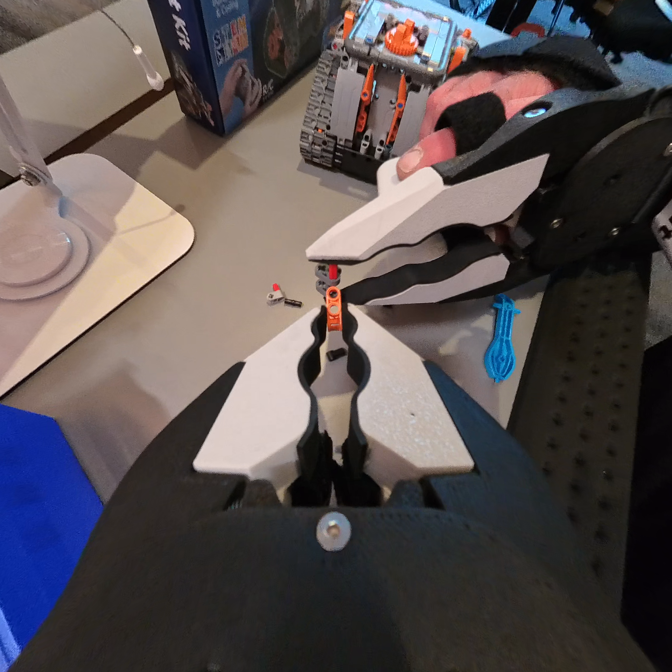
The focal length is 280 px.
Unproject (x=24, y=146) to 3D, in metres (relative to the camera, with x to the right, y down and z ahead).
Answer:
(-0.251, -0.153, 0.227)

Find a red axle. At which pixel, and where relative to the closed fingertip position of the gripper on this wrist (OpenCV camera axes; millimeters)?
(331,273), offset (-2, -16, -10)

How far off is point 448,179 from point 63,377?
29.1 centimetres

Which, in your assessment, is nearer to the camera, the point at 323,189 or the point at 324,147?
the point at 324,147

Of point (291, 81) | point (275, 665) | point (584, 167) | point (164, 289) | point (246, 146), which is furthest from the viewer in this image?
point (291, 81)

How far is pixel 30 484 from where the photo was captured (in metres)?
0.146

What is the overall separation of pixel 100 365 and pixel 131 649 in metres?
0.247

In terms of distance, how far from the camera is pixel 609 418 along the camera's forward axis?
0.243 meters

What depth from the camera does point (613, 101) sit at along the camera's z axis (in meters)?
0.096

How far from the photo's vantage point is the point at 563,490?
0.710ft

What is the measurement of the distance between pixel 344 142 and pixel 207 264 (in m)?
0.190

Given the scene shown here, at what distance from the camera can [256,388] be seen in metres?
0.084

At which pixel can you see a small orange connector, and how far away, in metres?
[334,313], 0.146 metres

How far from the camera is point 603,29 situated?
135.0 centimetres

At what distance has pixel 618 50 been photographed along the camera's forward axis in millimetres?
1435

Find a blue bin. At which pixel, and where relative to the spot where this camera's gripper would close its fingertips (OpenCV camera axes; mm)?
(36, 516), offset (-146, 103, -14)

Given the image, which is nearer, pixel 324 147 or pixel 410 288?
pixel 410 288

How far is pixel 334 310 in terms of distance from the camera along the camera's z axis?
0.149 meters

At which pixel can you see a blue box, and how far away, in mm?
(225, 54), 273 mm

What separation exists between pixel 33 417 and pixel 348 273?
263 mm

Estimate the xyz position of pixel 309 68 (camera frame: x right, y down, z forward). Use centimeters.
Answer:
(-3.7, -37.6, 39.6)
